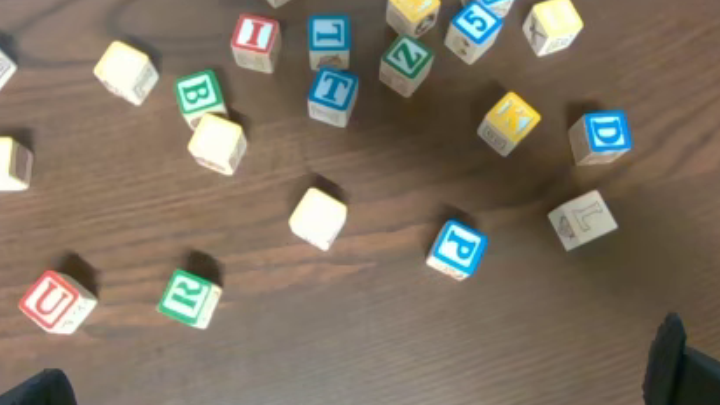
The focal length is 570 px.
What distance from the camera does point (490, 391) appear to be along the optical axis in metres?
0.39

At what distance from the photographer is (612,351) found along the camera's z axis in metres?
0.40

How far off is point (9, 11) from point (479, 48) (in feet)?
1.25

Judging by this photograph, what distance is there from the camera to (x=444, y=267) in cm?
39.7

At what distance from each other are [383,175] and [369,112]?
5.3cm

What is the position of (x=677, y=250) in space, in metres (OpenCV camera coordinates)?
(0.238, 0.036, 0.425)

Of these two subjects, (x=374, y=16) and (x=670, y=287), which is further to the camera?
(x=374, y=16)

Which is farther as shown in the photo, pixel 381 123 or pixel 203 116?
pixel 381 123

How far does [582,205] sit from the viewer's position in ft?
1.31

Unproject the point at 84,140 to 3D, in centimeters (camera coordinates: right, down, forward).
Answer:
(-20.9, -4.7, 42.8)

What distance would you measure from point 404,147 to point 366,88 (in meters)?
0.06

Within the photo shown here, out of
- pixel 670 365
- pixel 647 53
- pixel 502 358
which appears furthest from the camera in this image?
pixel 647 53

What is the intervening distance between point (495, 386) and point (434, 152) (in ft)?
0.58

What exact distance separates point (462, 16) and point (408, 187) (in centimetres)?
13.8

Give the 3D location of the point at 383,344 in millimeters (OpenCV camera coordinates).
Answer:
(17, 100, 398)

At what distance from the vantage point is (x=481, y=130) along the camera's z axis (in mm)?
434

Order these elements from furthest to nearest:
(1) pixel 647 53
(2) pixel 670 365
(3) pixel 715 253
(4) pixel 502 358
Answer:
1. (1) pixel 647 53
2. (3) pixel 715 253
3. (4) pixel 502 358
4. (2) pixel 670 365

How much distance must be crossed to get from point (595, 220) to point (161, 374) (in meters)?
0.32

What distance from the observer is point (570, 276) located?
41.6 centimetres

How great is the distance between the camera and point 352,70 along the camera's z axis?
1.489 feet

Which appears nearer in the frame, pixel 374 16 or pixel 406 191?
pixel 406 191

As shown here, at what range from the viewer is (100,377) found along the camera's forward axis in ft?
1.26

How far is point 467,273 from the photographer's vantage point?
383 mm
